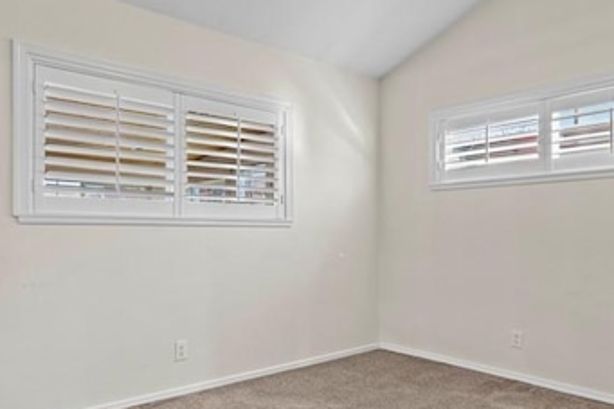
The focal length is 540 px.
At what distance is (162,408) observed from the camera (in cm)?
307

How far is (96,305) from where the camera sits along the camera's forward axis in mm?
3018

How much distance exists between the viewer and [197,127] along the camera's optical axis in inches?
137

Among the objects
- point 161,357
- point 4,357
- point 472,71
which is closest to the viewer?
point 4,357

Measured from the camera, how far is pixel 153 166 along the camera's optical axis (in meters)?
3.28

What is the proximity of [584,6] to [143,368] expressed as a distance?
11.5 feet

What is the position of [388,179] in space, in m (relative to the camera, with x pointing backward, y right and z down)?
(-4.57, 0.69, -0.21)

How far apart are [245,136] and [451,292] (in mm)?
1927

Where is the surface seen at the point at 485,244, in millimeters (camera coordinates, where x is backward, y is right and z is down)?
(-3854, 1288, 292)

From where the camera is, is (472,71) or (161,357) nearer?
(161,357)

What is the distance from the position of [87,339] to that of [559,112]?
322 cm

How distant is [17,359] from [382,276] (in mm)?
2826

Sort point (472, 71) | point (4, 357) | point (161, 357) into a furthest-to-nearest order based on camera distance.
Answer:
point (472, 71), point (161, 357), point (4, 357)

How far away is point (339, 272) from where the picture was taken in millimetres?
4316

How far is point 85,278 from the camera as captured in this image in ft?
9.81

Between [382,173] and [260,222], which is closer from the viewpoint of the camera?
[260,222]

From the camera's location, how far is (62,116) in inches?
116

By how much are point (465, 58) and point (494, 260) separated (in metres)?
1.51

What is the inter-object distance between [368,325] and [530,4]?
8.89ft

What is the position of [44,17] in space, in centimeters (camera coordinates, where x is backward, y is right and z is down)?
(-290, -138, -98)

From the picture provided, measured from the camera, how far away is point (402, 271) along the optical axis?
442 cm

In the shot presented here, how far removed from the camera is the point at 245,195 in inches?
147

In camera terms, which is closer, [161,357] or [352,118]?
[161,357]
